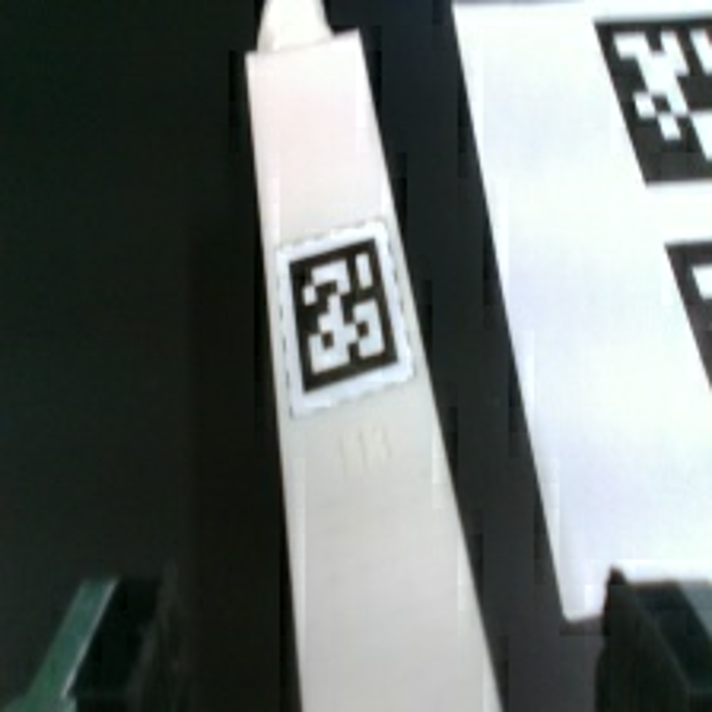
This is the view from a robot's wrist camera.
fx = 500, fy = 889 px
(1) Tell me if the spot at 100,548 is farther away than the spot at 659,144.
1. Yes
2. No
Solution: 2
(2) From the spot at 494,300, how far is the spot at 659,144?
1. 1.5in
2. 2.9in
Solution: 2
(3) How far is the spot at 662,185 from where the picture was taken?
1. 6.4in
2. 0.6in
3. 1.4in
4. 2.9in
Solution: 1
